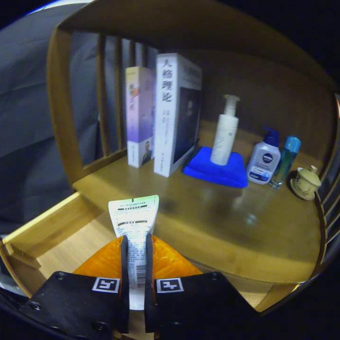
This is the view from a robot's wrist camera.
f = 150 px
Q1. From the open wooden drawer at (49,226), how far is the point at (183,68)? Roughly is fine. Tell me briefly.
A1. Around 38 cm, point to point.

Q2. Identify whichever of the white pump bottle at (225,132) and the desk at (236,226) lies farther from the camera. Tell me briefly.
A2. The white pump bottle.

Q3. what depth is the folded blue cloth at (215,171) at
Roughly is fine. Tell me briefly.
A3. Close to 30 cm.

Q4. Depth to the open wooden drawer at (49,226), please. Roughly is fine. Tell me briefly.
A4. 19 cm, roughly.

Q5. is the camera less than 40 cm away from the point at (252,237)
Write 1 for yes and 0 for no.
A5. 1

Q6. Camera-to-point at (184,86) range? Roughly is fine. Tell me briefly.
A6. Looks like 22 cm.

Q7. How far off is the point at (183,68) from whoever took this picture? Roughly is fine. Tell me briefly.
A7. Somewhere near 20 cm.

